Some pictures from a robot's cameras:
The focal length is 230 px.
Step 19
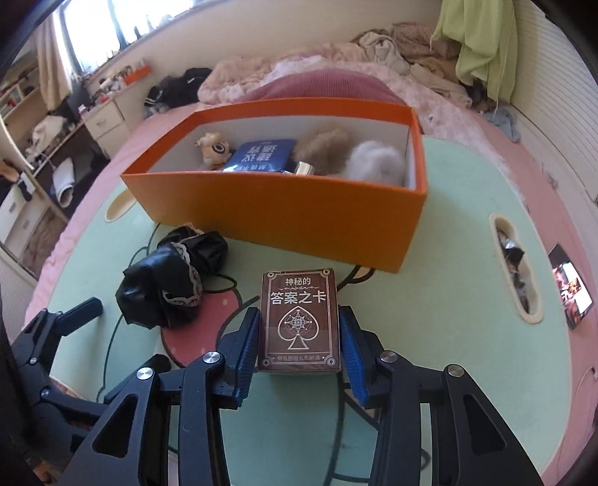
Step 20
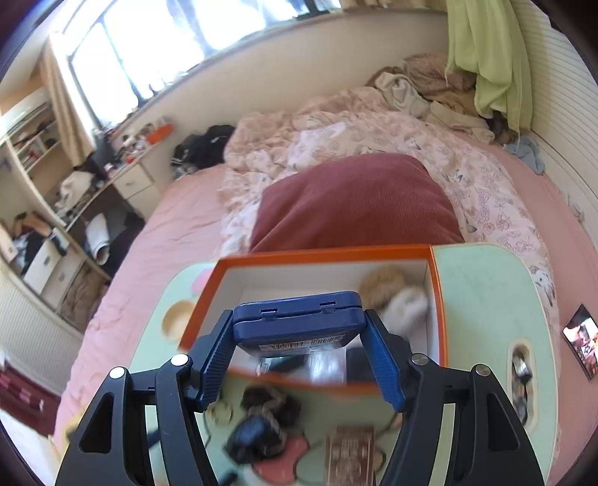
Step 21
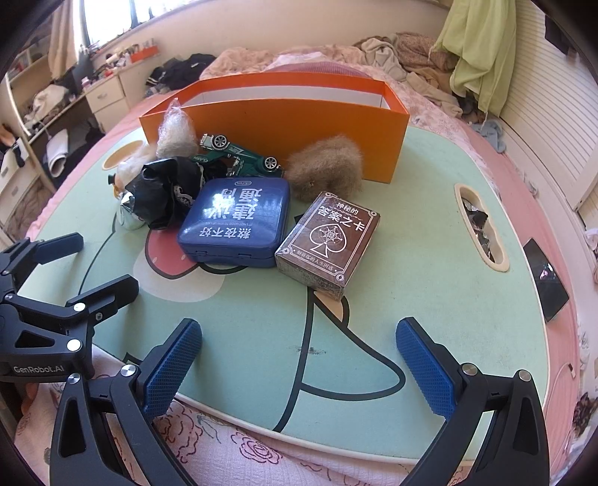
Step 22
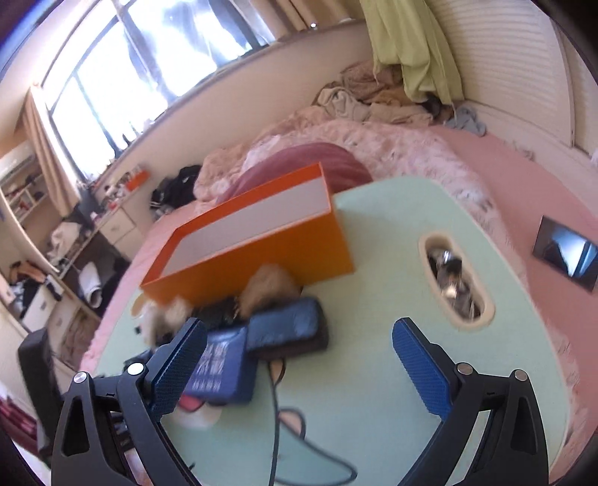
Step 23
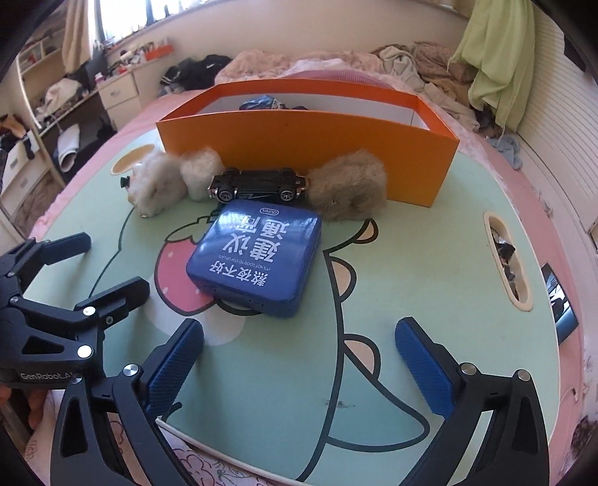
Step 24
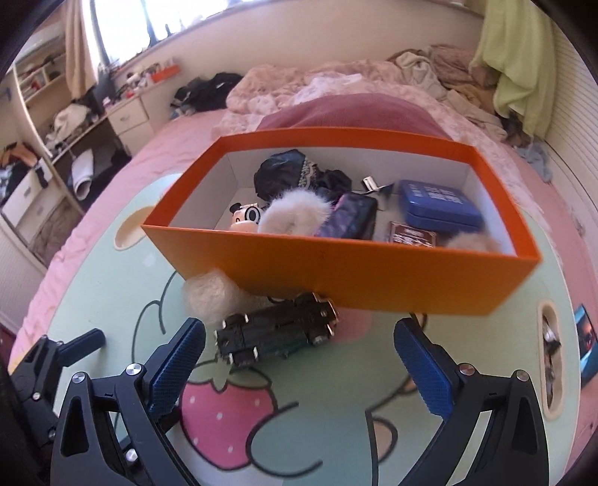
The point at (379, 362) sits 12.8cm from the camera.
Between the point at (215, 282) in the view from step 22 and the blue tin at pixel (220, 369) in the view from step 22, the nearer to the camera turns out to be the blue tin at pixel (220, 369) in the view from step 22.
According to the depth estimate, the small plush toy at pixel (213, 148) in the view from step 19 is 24.1cm from the camera.
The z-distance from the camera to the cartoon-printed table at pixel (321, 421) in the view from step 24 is 10.9cm.
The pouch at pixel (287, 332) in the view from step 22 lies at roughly 16.3cm from the camera.
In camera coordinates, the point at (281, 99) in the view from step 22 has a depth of 101.3cm.
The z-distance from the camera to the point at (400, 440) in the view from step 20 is 4.1cm.
